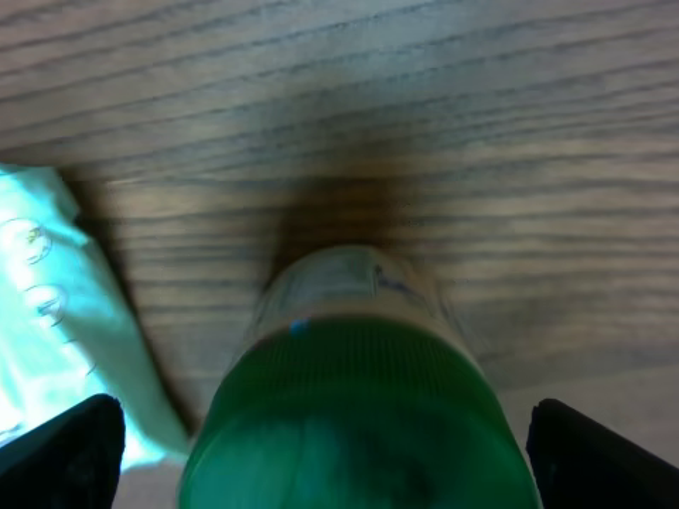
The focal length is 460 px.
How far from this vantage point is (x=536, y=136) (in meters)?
0.142

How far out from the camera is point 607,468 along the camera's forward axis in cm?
7.0

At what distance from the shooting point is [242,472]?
73 millimetres

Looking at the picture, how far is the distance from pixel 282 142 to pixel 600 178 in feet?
0.330

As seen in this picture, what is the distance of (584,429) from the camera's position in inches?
3.06

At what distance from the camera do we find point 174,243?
15.4cm

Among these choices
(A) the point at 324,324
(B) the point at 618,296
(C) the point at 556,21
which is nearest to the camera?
(A) the point at 324,324

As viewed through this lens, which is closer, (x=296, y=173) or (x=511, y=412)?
(x=296, y=173)

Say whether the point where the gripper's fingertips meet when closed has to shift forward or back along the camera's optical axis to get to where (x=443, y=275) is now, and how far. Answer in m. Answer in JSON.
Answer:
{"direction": "forward", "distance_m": 0.060}

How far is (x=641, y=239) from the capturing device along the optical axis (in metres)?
0.150

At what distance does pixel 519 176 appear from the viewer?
145mm

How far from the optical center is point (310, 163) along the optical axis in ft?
0.478

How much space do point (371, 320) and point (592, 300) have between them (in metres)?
0.103

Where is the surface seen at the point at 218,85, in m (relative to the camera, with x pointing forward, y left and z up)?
(0.140, 0.037, 0.052)

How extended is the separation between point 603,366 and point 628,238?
4.7 centimetres

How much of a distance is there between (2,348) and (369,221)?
12.1 centimetres

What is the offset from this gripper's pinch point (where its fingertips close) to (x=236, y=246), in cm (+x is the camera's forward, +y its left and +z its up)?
(5.9, 3.2, 3.7)

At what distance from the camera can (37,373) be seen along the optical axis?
0.463 ft

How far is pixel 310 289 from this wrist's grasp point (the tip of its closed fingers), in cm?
3.1

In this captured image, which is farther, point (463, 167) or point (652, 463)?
point (463, 167)

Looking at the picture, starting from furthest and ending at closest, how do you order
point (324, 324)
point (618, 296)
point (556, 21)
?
point (618, 296)
point (556, 21)
point (324, 324)

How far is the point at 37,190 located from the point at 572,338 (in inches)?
6.88

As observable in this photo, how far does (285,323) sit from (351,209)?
0.062 meters

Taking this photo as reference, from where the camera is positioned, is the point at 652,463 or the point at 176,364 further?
the point at 176,364

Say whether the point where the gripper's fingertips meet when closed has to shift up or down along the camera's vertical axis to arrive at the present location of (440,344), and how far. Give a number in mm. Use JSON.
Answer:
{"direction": "up", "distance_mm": 17}

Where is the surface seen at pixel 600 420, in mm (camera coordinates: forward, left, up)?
(168, -95, -61)

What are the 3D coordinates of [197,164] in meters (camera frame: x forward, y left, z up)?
(0.147, 0.046, 0.029)
